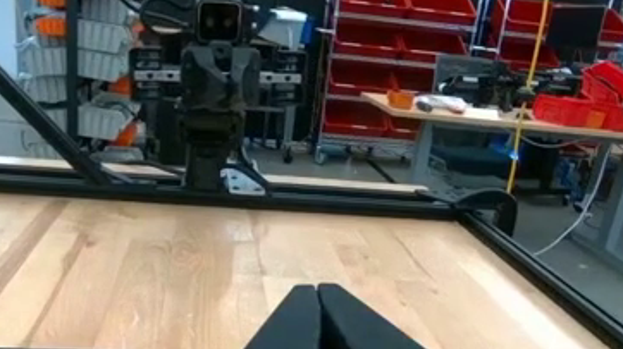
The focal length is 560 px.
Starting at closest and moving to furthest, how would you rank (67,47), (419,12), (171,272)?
(171,272)
(67,47)
(419,12)

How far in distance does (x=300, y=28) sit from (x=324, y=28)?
0.497 metres

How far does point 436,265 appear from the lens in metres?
0.635

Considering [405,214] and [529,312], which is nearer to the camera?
[529,312]

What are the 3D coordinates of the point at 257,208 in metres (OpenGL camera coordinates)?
(-0.074, -0.047, -0.746)

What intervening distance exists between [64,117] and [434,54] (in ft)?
9.287

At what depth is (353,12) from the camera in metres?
4.180

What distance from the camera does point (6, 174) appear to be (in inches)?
27.63

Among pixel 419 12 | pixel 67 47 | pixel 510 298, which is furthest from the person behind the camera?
pixel 419 12

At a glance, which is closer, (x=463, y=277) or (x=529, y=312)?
(x=529, y=312)

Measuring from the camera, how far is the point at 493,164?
3.375 m

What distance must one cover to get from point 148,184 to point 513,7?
4.411 meters

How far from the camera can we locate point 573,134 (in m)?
2.603

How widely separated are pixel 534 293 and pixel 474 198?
224 millimetres

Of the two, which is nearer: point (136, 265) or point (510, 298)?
point (136, 265)

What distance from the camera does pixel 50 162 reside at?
774 millimetres

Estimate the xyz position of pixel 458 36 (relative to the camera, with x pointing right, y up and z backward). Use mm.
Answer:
(1101, 1035, -4427)

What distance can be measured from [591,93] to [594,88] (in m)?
0.029

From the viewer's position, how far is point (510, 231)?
823 mm

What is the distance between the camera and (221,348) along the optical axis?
41.6 cm

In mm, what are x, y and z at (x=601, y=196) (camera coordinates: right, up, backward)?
(1799, -148, -3653)

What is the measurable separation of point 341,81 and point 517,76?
1.699m

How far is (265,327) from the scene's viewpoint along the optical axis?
83 millimetres
